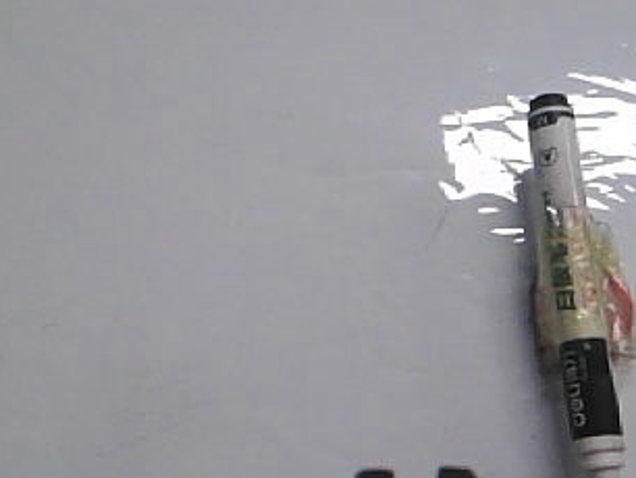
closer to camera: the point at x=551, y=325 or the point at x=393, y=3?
the point at x=551, y=325
